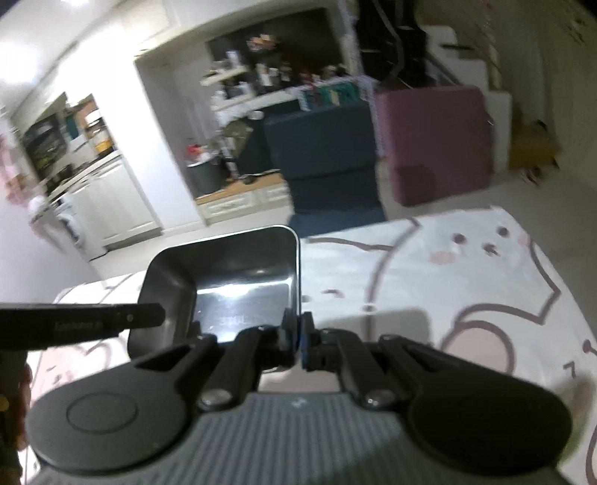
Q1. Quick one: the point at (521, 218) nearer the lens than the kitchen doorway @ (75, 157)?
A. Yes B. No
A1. A

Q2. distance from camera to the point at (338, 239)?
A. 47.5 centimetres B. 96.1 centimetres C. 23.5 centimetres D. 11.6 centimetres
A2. A

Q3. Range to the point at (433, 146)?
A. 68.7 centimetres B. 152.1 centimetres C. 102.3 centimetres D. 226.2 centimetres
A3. B

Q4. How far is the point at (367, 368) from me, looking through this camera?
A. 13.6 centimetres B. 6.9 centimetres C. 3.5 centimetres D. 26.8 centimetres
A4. B

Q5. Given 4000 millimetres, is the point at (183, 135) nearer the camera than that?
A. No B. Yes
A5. B

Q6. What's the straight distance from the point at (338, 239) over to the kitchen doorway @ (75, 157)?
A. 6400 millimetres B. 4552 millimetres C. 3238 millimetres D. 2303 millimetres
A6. C

